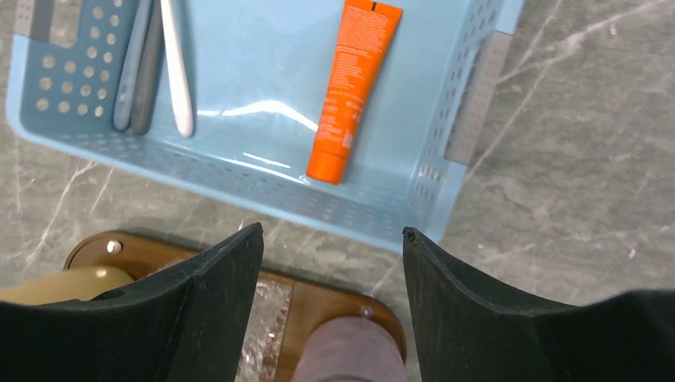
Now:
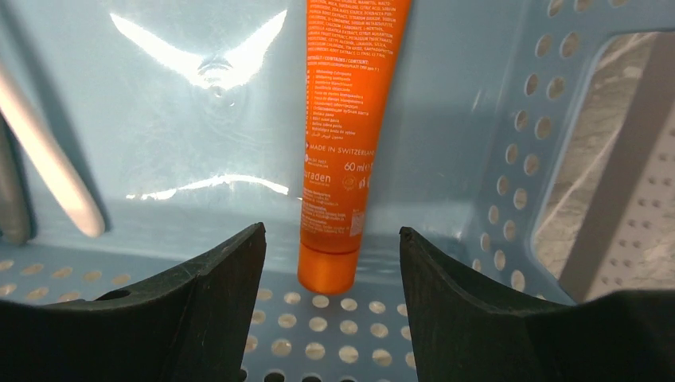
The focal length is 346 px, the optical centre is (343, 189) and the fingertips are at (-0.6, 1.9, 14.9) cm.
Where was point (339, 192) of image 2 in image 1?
[340, 117]
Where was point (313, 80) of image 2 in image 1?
[337, 57]
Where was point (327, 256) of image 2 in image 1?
[327, 155]
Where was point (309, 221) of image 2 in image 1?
[320, 133]
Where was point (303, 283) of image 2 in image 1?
[309, 174]
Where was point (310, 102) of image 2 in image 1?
[334, 68]
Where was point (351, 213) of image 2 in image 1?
[345, 132]
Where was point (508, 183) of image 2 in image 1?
[440, 130]
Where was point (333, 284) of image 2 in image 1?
[328, 175]
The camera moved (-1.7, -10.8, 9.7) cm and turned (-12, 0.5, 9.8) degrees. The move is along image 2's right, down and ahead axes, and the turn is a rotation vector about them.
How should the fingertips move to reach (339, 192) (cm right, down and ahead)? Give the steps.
Match in image 1: (340, 117)
Lens distortion: small
Without the rotation = (340, 117) rotated by (12, -0.5, -9.8) degrees = (317, 39)
Disparity in y = 39 - 192 = -153 px
Pixels from centre = 39 - 189 = -150 px
Depth = (focal length * move down - pixels from centre * move ahead) / disparity = (346 * (-10.8) - (-150) * 9.7) / (-153) = (-3736.8 - (-1455)) / (-153) = -2281.8 / (-153) = 14.9 cm
Right of the camera = (x - centre x) * depth / focal length = (339 - 343) * 14.9 / 346 = -0.2 cm
Down from the camera = (y - centre y) * depth / focal length = (192 - 189) * 14.9 / 346 = 0.1 cm
Offset = (right, down, depth) - fingertips = (-0.2, 0.1, 14.9) - (-0.6, 1.9, 14.9) = (0.4, -1.8, 0.0) cm
Between the fingers? maybe
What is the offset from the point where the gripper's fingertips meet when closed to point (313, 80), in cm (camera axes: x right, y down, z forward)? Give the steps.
Match in image 1: (337, 57)
Lens distortion: small
Without the rotation = (337, 57) rotated by (12, -0.5, -9.8) degrees = (302, -31)
Disparity in y = -31 - 80 = -111 px
Pixels from centre = -31 - 189 = -220 px
Depth = (focal length * move down - pixels from centre * move ahead) / disparity = (346 * (-10.8) - (-220) * 9.7) / (-111) = (-3736.8 - (-2134)) / (-111) = -1602.8 / (-111) = 14.4 cm
Right of the camera = (x - centre x) * depth / focal length = (313 - 343) * 14.4 / 346 = -1.2 cm
Down from the camera = (y - centre y) * depth / focal length = (80 - 189) * 14.4 / 346 = -4.5 cm
Offset = (right, down, depth) - fingertips = (-1.2, -4.5, 14.4) - (-0.6, 1.9, 14.9) = (-0.6, -6.4, -0.5) cm
Between the fingers? no
